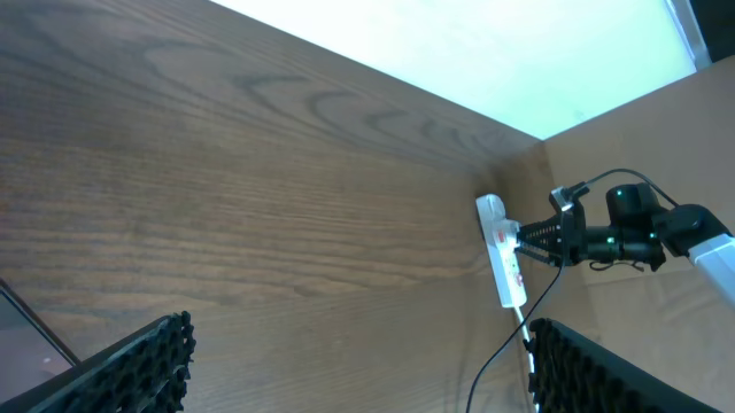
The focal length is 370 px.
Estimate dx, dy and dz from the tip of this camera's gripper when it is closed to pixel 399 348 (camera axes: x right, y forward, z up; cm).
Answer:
(3.7, 38.0, -14.7)

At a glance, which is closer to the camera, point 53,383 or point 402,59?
point 53,383

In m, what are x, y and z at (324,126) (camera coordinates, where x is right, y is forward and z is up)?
(-0.062, 0.505, 0.108)

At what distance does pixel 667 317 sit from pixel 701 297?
0.077 meters

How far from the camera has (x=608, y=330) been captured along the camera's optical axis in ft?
2.977

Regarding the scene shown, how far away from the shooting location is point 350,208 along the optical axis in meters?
0.492

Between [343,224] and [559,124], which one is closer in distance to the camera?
[343,224]

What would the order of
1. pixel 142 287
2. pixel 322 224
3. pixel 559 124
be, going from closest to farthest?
pixel 142 287 < pixel 322 224 < pixel 559 124

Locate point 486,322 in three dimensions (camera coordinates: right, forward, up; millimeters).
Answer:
(193, 621, -194)

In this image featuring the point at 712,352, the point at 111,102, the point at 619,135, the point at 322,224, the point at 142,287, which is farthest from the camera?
the point at 619,135

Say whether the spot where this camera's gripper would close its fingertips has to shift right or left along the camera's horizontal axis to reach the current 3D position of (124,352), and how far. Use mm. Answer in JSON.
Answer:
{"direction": "left", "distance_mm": 48}

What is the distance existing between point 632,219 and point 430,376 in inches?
15.08

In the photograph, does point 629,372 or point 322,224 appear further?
point 322,224

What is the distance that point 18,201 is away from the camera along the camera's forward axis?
27.0 cm

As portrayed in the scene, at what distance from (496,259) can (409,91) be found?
346mm

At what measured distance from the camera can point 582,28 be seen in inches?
24.31

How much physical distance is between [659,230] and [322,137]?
0.492 meters

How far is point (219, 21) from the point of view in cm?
43.8

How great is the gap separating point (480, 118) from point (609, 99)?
0.336m

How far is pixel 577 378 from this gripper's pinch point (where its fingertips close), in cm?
4.7

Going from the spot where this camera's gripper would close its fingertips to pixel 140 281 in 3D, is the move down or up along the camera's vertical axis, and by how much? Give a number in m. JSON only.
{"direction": "down", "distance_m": 0.028}

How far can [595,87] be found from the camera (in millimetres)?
826

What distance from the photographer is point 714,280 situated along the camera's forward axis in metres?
0.466

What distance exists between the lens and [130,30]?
0.362 meters

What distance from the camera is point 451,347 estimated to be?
545 millimetres

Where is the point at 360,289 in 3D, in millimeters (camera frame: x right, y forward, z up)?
(-13, 461, -102)

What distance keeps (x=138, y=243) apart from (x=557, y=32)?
2.208ft
